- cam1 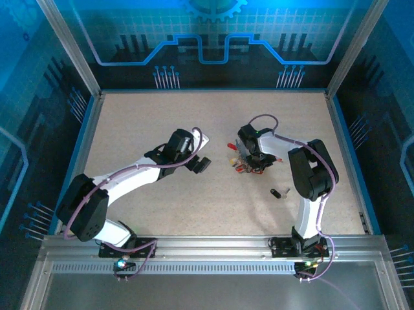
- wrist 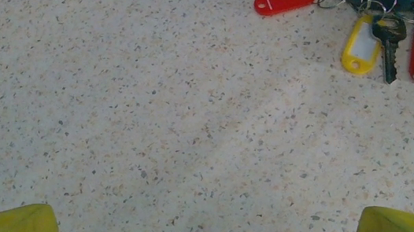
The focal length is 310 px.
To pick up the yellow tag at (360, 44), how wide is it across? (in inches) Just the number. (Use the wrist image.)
0.9
